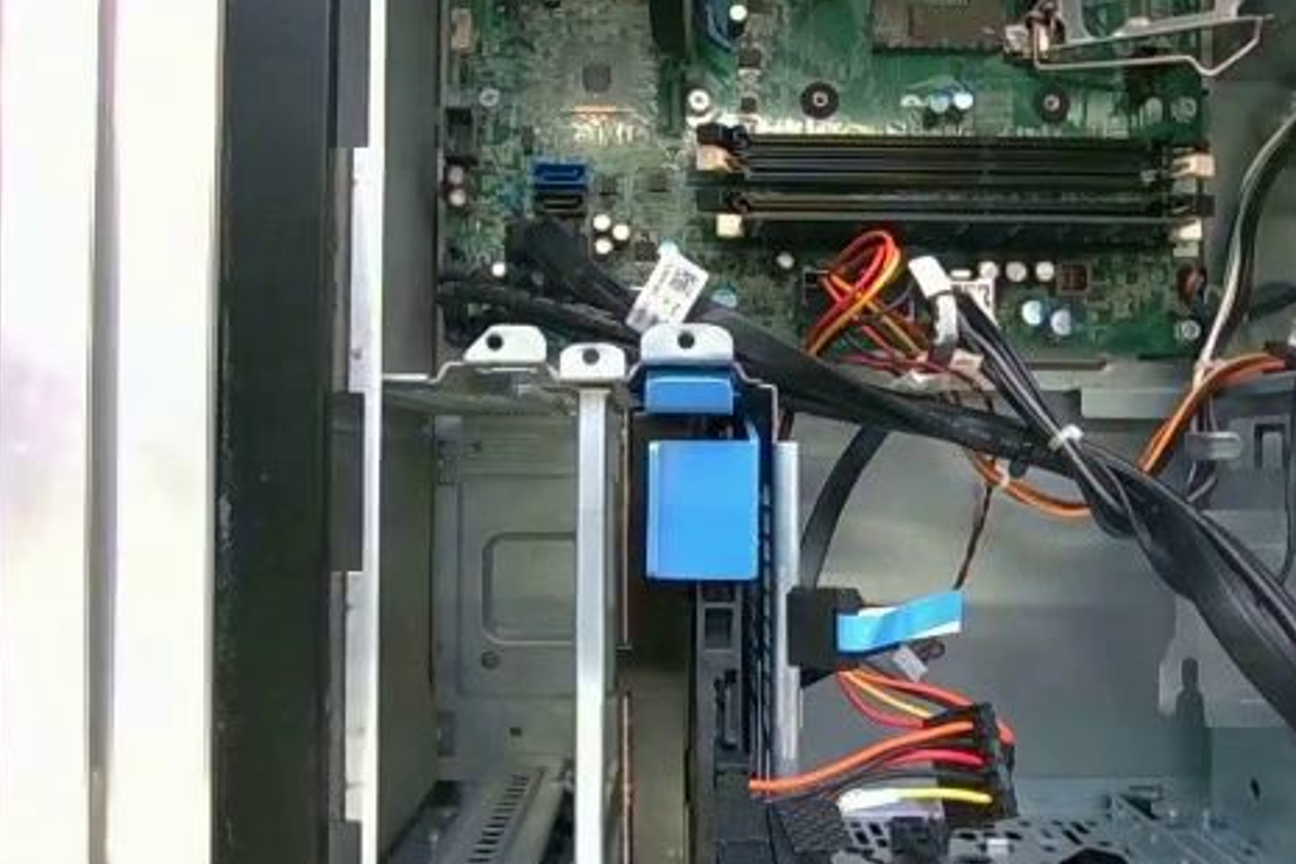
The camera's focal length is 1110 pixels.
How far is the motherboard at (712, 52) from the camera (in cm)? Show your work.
Actual size ≈ 23.2 cm
Edges: (447, 52), (1180, 52)
Size in pixels = 1180 − 447 = 733 px
Distance from the camera = focal length × actual size ÷ size in pixels = 1110 × 23.2 ÷ 733 = 35.1 cm
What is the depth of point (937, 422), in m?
0.30
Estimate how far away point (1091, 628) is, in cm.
37.0
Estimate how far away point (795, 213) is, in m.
0.33
